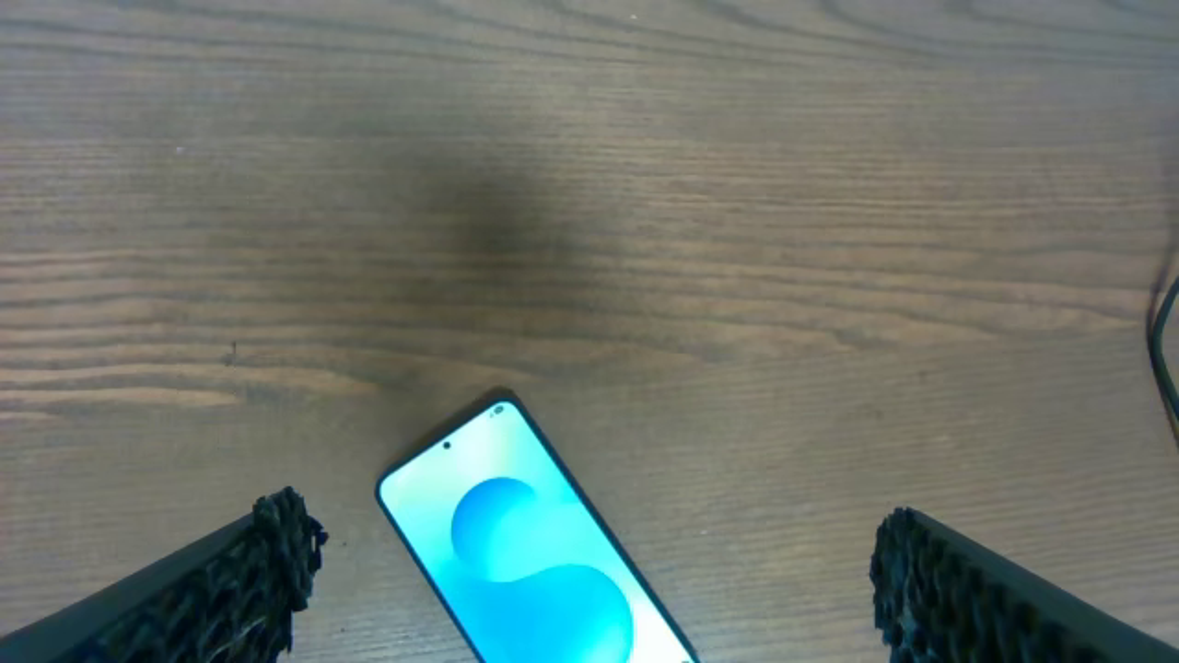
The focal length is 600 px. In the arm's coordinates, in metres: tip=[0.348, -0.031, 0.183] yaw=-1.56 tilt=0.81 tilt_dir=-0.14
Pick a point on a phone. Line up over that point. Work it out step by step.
Phone: at (546, 595)
Spot straight below the gripper: (526, 544)
Gap right in the image: about 0.010 m
Gap up in the image: about -0.021 m
Image right, in the arm's axes = (cos(yaw), sin(yaw)) = (cos(-1.56), sin(-1.56)) = (0.011, -1.000)
Image up, in the arm's axes = (-sin(yaw), cos(yaw)) = (1.000, 0.011)
Move = gap right * image right + gap up * image up = 0.010 * (0.011, -1.000) + (-0.021) * (1.000, 0.011) = (-0.021, -0.010) m
Goal = tip + move = (0.348, -0.031) + (-0.021, -0.010) = (0.327, -0.041) m
Distance to move = sqrt((-0.021)^2 + (-0.010)^2) = 0.023 m
Lined up to begin with (within 0.02 m)? 0.023 >= 0.02, so no
